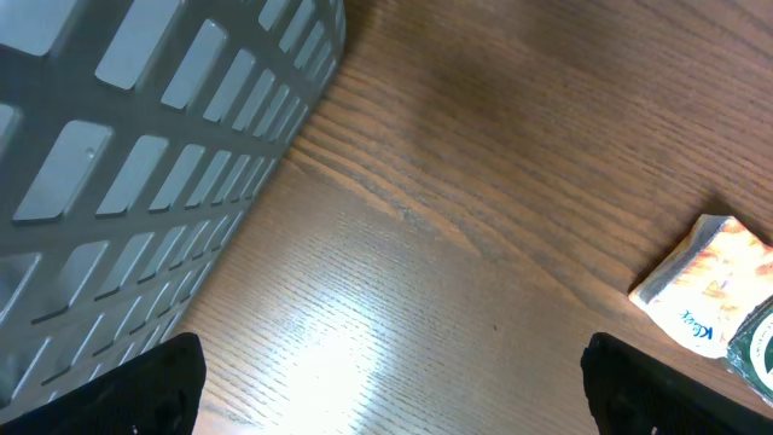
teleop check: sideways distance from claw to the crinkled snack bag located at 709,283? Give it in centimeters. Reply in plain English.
The side-to-side move that centers the gripper on the crinkled snack bag located at 709,283 is 19.1 cm right.
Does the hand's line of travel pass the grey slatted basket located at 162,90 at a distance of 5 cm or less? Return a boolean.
false
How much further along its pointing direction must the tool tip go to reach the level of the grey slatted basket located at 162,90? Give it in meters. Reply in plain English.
Measured along the approach axis, the fingertips are short of the grey slatted basket located at 162,90 by 0.049 m.
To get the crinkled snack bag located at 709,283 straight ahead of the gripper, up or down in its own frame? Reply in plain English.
In gripper coordinates, pointing straight at the crinkled snack bag located at 709,283 requires the gripper to move down.
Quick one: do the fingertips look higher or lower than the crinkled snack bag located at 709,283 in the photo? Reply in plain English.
In the photo, the fingertips appear lower than the crinkled snack bag located at 709,283.
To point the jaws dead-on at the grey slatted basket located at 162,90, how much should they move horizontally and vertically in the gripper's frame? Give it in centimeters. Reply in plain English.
In the gripper's frame, pointing the fingers straight at the grey slatted basket located at 162,90 calls for a shift of 6.7 cm left and 5.6 cm up.
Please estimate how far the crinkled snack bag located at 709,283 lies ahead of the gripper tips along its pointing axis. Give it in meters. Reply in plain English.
Measured along the approach axis, the fingertips are short of the crinkled snack bag located at 709,283 by 0.120 m.
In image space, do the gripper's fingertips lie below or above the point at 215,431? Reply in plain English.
In the frame, the gripper's fingertips are above the point at 215,431.
